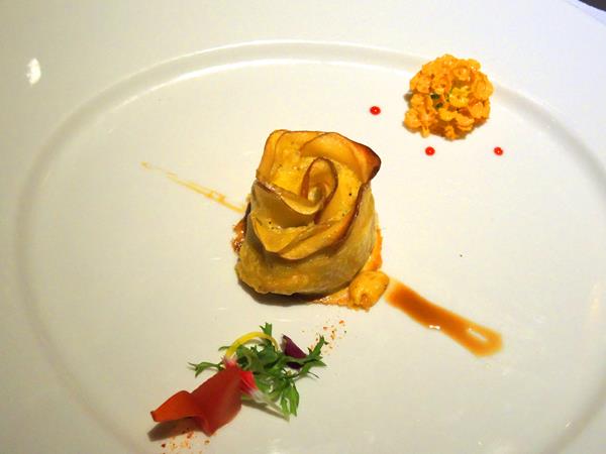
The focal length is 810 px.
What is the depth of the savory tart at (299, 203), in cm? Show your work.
Opposite edges: (308, 130), (308, 297)
Physical size ≈ 5.7 cm
Apparent size = 297 - 130 = 167 px
Distance = focal length · physical size / apparent size = 810 · 5.7 / 167 = 27.6 cm
